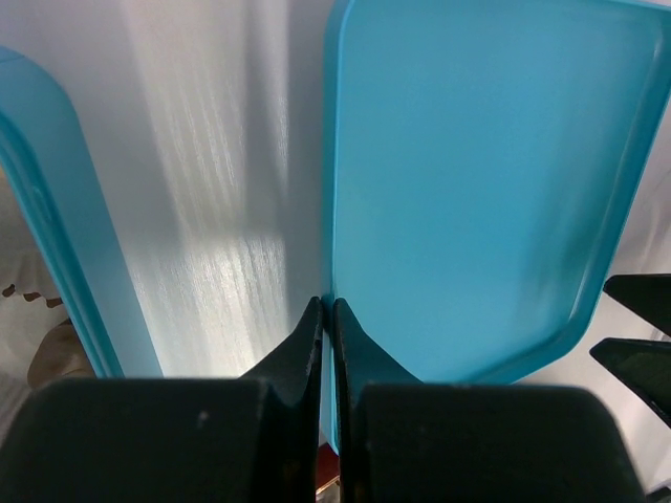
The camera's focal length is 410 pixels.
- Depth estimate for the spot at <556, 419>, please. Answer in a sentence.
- That's 3.2 cm.
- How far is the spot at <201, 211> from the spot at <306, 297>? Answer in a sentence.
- It's about 6.3 cm.
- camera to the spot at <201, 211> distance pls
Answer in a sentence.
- I'd estimate 15.4 cm.
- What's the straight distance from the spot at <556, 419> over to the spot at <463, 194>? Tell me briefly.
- About 15.2 cm.
